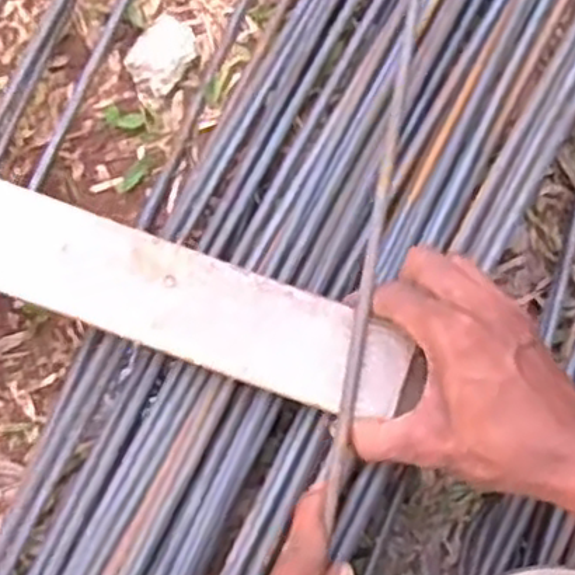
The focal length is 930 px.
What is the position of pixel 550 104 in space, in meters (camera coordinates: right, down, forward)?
(0.161, -0.113, 0.559)

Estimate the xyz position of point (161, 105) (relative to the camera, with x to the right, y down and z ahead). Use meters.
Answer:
(-0.084, -0.123, 0.617)

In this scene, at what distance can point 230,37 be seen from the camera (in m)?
0.634

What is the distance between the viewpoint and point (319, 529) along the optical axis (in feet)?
1.543

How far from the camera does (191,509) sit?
536 millimetres

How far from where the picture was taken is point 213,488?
538 millimetres

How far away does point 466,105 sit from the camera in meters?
0.567

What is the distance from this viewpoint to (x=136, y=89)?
622mm

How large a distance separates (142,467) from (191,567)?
0.202ft

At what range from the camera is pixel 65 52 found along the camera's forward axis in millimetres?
621

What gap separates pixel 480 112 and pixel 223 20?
7.66 inches

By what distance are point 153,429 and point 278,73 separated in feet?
0.829

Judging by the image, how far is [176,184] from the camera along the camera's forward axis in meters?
0.614

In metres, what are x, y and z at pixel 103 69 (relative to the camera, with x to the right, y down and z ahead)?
(-0.125, -0.149, 0.624)

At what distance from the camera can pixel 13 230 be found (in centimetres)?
50.3
